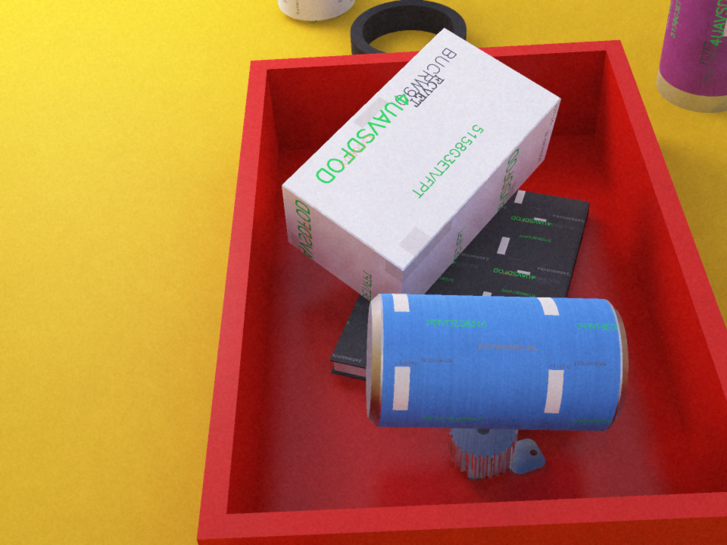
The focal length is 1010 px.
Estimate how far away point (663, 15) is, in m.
0.865
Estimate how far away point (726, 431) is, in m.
0.483
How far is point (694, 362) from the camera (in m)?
0.529
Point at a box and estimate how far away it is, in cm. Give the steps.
Position in the image: (419, 169)
Endpoints: (326, 269), (507, 66)
Size in pixels = √((507 − 326)² + (269 − 66)²) = 272 px
Physical size ≈ 16.7 cm
Distance = focal length × physical size ÷ size in pixels = 1010 × 16.7 ÷ 272 = 62.0 cm
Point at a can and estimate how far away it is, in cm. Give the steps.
Position in the image: (495, 362)
Endpoints: (366, 360), (627, 364)
Size in pixels = √((627 − 366)² + (364 − 360)²) = 261 px
Physical size ≈ 12.3 cm
Distance = focal length × physical size ÷ size in pixels = 1010 × 12.3 ÷ 261 = 47.6 cm
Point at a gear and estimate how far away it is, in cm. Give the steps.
Position in the image: (482, 450)
Endpoints: (449, 453), (516, 453)
Size in pixels = 516 − 449 = 67 px
Physical size ≈ 3.5 cm
Distance = focal length × physical size ÷ size in pixels = 1010 × 3.5 ÷ 67 = 52.8 cm
